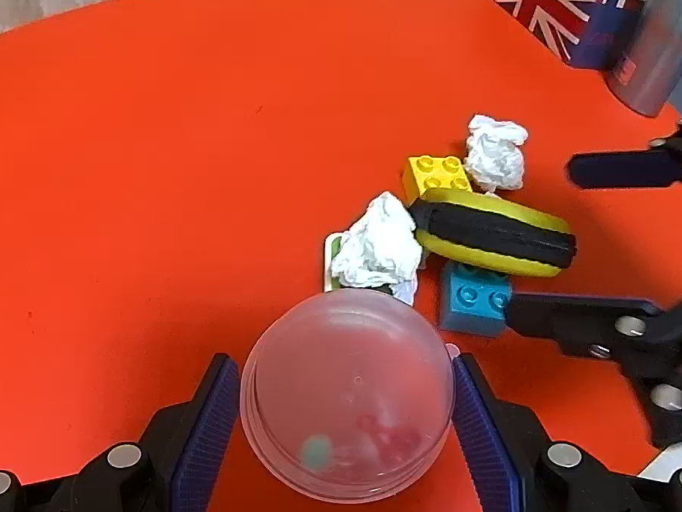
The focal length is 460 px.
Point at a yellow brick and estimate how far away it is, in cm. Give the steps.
Pixel: (423, 172)
Edge pixels: (403, 182), (463, 167)
Span in pixels = √((463 - 403)² + (182 - 167)²) = 62 px
True span ≈ 3.5 cm
Depth = focal length × true span / span in pixels = 460 × 3.5 / 62 = 26.0 cm
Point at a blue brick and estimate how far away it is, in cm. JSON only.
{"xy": [474, 298], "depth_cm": 20.1}
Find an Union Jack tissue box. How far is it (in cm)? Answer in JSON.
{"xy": [583, 19], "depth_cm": 35.8}
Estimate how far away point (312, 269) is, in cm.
22.4
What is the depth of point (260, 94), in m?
0.30
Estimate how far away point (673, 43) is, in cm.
30.8
